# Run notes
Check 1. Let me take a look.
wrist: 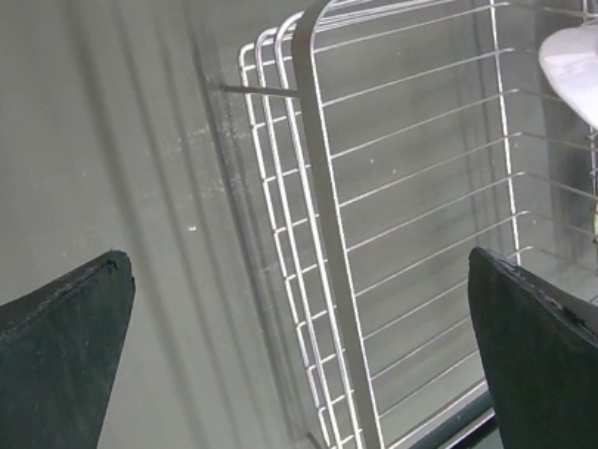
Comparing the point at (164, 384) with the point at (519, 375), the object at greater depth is the point at (164, 384).
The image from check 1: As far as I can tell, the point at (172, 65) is twelve inches from the camera.
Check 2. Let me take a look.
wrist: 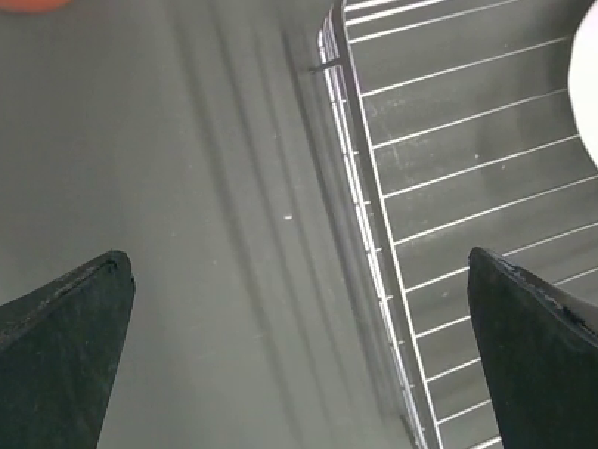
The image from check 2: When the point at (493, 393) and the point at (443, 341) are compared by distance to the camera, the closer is the point at (493, 393).
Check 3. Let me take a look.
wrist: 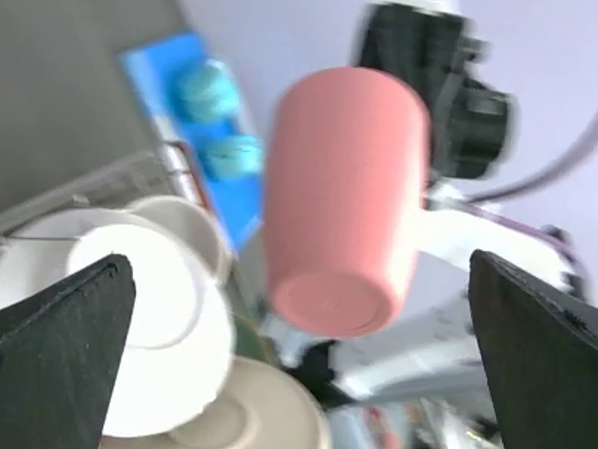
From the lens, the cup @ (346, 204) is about nine inches away.
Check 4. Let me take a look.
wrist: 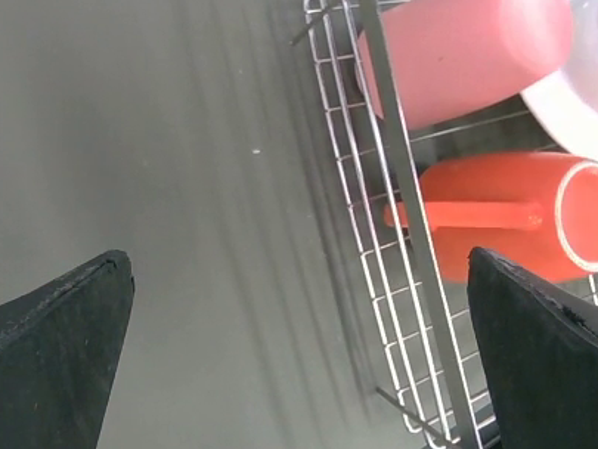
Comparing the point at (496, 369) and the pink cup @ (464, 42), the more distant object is the pink cup @ (464, 42).
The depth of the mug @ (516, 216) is eleven inches.
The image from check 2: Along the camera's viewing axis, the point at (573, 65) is thirteen inches out.
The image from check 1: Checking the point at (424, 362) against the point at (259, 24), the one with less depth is the point at (259, 24).
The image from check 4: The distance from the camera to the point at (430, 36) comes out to twelve inches.
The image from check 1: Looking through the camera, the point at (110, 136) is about eleven inches away.
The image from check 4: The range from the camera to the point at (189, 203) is thirteen inches.
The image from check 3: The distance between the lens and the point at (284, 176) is ten inches.
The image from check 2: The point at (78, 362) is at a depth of five inches.
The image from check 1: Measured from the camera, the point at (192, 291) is thirteen inches away.
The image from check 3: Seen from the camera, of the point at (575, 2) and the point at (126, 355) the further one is the point at (575, 2).
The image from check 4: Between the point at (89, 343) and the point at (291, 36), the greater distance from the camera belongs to the point at (291, 36).
